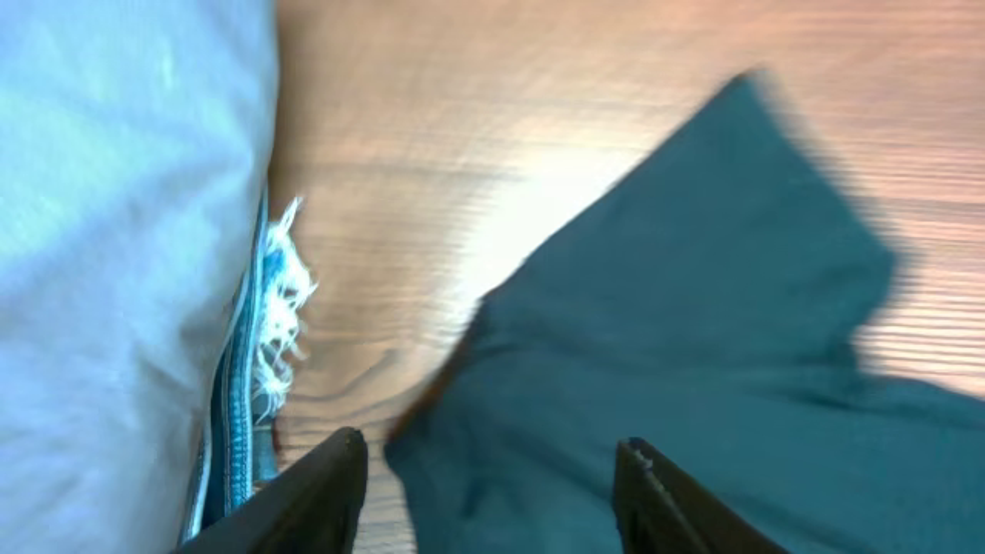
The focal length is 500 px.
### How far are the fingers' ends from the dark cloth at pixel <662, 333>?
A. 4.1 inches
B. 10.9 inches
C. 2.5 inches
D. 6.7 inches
D

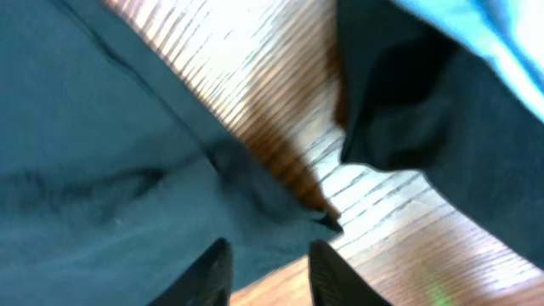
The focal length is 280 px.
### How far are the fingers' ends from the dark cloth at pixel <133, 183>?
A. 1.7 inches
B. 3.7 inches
B

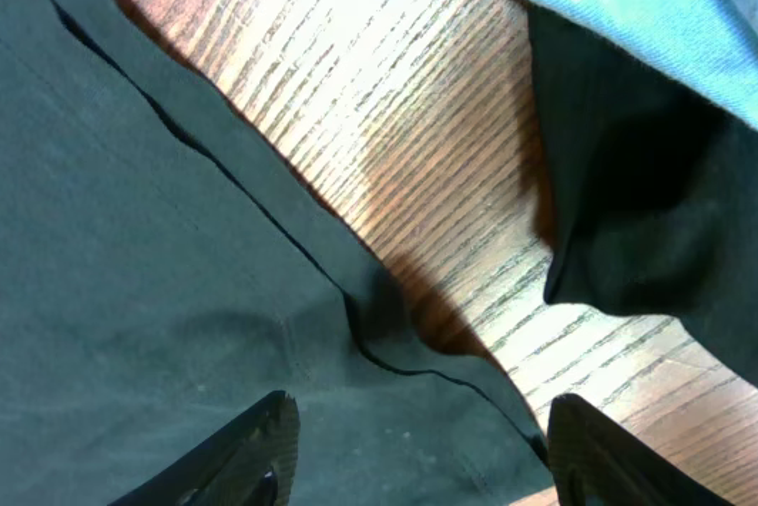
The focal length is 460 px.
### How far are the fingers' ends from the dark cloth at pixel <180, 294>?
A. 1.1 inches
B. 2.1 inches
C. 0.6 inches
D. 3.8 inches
D

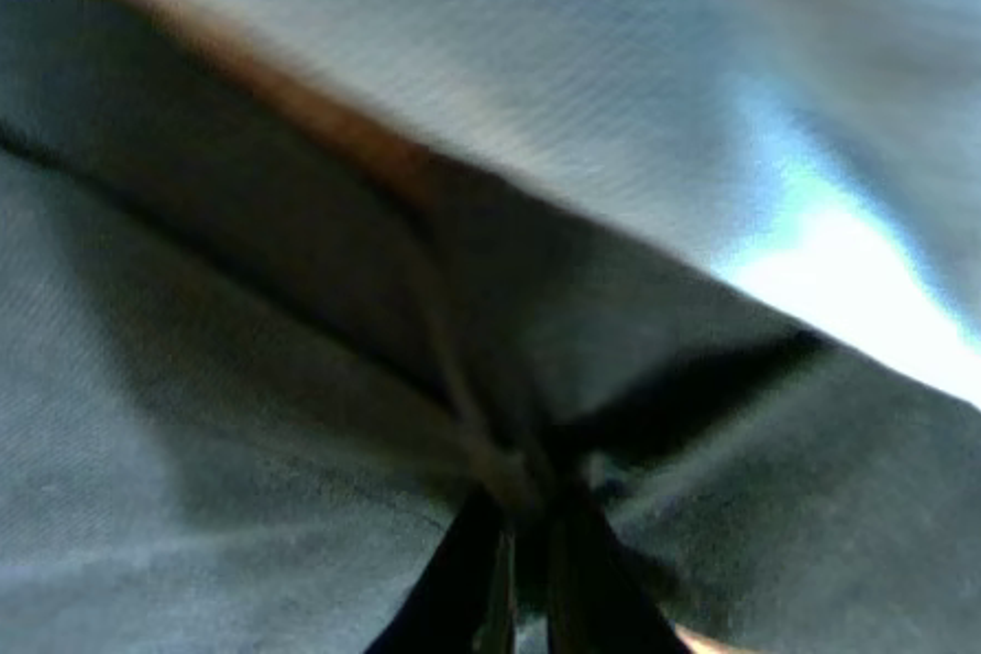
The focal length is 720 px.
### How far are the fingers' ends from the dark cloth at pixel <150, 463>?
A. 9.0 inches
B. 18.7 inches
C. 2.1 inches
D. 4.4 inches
C

